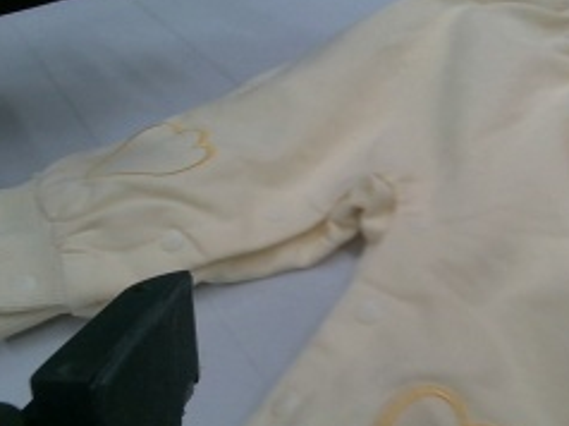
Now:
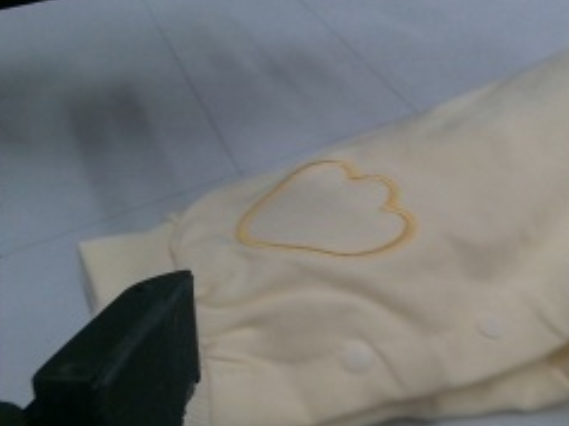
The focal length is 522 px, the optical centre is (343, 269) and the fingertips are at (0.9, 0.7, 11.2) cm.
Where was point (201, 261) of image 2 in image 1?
[55, 194]
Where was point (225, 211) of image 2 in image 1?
[79, 165]
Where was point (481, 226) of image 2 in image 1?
[268, 149]
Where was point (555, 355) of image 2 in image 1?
[319, 226]
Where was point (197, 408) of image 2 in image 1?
[53, 284]
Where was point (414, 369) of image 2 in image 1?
[214, 244]
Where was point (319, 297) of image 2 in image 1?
[141, 204]
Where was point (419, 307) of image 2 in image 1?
[216, 202]
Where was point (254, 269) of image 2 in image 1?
[94, 191]
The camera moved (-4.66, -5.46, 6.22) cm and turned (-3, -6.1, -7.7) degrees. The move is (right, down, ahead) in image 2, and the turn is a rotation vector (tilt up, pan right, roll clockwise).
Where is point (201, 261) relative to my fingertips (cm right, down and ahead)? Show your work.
Same point in image 1: (55, 194)
Lens distortion: small
Without the rotation = (55, 194) rotated by (3, 6.1, 7.7) degrees = (135, 137)
Shift in y = 137 - 261 = -124 px
Pixels from centre = 137 - 269 = -132 px
Depth = (focal length * move down - pixels from centre * move ahead) / shift = (522 * (-5.46) - (-132) * 6.22) / (-124) = (-2850.12 - (-821.04)) / (-124) = -2029.08 / (-124) = 16.4 cm
Right of the camera = (x - centre x) * depth / focal length = (201 - 343) * 16.4 / 522 = -4.5 cm
Down from the camera = (y - centre y) * depth / focal length = (261 - 269) * 16.4 / 522 = -0.3 cm
Offset = (right, down, depth) - fingertips = (-4.5, -0.3, 16.4) - (0.9, 0.7, 11.2) = (-5.4, -1.0, 5.2) cm
Between the fingers? no
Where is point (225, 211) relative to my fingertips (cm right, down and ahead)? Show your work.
Same point in image 1: (79, 165)
Lens distortion: small
Without the rotation = (79, 165) rotated by (3, 6.1, 7.7) degrees = (160, 112)
Shift in y = 112 - 211 = -99 px
Pixels from centre = 112 - 269 = -157 px
Depth = (focal length * move down - pixels from centre * move ahead) / shift = (522 * (-5.46) - (-157) * 6.22) / (-99) = (-2850.12 - (-976.54)) / (-99) = -1873.58 / (-99) = 18.9 cm
Right of the camera = (x - centre x) * depth / focal length = (225 - 343) * 18.9 / 522 = -4.3 cm
Down from the camera = (y - centre y) * depth / focal length = (211 - 269) * 18.9 / 522 = -2.1 cm
Offset = (right, down, depth) - fingertips = (-4.3, -2.1, 18.9) - (0.9, 0.7, 11.2) = (-5.2, -2.8, 7.7) cm
Between the fingers? no
